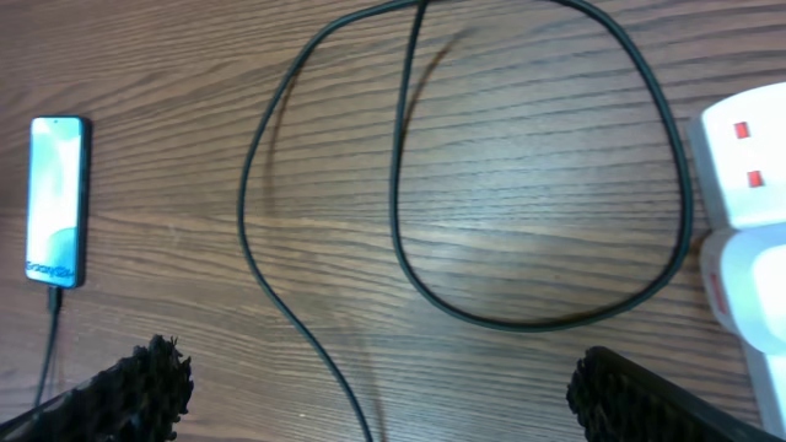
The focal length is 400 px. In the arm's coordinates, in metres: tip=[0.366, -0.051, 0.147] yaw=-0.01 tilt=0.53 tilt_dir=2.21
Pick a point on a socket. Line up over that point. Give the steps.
Socket: at (743, 146)
Going straight down, the gripper lands at: (476, 274)
Gap right in the image: about 0.119 m
Gap up in the image: about 0.067 m
Image right, in the arm's axes = (cos(yaw), sin(yaw)) = (cos(-0.01), sin(-0.01)) = (1.000, -0.010)
Image up, in the arm's axes = (-sin(yaw), cos(yaw)) = (0.010, 1.000)
Move = gap right * image right + gap up * image up = 0.119 * (1.000, -0.010) + 0.067 * (0.010, 1.000) = (0.120, 0.066) m
Goal = tip + move = (0.366, -0.051) + (0.120, 0.066) = (0.486, 0.015) m
Length of the move = sqrt(0.120^2 + 0.066^2) = 0.137 m
Lined up before the move (within 0.02 m)? 0.137 >= 0.02, so no
